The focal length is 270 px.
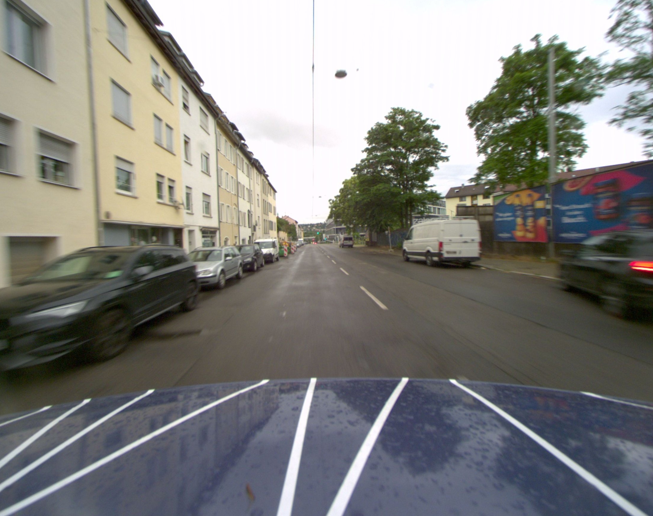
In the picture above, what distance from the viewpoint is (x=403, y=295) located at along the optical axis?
8.44m

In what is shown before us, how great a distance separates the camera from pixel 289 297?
8161 millimetres

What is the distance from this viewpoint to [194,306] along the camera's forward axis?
21.6 ft

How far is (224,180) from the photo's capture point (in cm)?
2436

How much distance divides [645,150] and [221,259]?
2084 centimetres

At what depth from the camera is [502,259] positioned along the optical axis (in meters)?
15.6

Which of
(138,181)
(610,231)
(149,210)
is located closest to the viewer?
(610,231)

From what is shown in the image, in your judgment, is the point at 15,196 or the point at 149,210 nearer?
the point at 15,196

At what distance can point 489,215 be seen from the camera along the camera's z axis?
67.9 feet

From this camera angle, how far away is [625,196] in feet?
30.7

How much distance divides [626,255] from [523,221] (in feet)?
34.4

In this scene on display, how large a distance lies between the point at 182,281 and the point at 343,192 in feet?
131

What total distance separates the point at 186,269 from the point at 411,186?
2991cm

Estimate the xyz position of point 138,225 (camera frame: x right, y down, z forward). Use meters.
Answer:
(-8.07, -1.37, 11.19)

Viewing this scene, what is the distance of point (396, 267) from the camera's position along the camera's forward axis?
1674 cm

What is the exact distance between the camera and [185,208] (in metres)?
16.6

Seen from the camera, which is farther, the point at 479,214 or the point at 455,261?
the point at 479,214

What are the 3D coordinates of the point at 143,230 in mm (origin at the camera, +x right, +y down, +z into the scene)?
(-9047, -1382, 12922)

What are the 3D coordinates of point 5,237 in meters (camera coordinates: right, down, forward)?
(-8.00, -0.51, 6.35)

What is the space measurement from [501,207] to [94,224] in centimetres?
1895

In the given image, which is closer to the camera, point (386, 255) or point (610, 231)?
point (610, 231)

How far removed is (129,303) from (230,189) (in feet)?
79.0

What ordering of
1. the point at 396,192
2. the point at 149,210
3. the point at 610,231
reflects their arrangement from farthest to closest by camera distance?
the point at 396,192 → the point at 149,210 → the point at 610,231
